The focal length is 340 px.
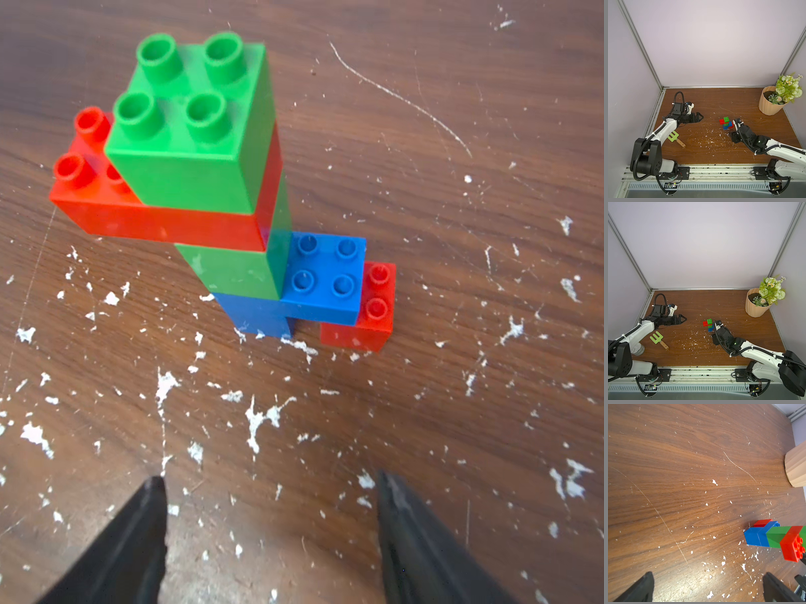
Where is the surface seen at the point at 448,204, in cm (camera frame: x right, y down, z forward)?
(8.6, -5.5, 21.6)

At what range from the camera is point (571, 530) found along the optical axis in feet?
0.523

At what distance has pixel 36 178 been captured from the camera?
0.247 meters

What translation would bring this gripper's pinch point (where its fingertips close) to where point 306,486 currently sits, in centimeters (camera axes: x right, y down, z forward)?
(1.2, 3.4, 7.4)

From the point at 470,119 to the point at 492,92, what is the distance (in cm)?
2.6

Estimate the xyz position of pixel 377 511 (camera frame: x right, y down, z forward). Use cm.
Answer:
(1.7, 4.6, 8.2)

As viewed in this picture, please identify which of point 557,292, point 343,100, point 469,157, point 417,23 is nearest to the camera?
point 557,292

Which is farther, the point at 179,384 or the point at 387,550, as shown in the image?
the point at 179,384

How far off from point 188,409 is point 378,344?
108mm

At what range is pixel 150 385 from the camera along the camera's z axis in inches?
7.40

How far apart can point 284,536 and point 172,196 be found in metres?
0.153

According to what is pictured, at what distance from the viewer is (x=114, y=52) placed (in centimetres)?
29.2

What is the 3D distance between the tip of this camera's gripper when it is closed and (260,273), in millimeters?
64

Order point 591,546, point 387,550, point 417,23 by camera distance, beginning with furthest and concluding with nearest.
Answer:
point 417,23 → point 591,546 → point 387,550

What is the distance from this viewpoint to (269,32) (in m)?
0.283

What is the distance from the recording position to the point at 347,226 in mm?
216

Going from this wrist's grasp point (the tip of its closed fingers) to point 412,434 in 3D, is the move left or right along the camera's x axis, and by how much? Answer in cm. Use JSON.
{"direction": "right", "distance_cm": 6.4}

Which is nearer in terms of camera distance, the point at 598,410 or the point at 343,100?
the point at 598,410

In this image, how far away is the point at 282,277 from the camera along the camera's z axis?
0.449ft

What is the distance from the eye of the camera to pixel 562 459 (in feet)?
0.554

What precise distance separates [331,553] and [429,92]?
0.269 metres

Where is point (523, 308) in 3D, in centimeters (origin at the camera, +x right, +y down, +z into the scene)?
(11.4, 0.3, 19.3)

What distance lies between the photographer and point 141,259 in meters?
0.217

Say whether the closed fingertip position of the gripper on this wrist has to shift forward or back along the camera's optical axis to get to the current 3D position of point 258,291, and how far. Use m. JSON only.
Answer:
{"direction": "forward", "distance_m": 0.039}

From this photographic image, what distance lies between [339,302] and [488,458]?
4.12 inches

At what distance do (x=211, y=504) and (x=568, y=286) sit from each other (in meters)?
0.212

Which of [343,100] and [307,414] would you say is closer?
[307,414]
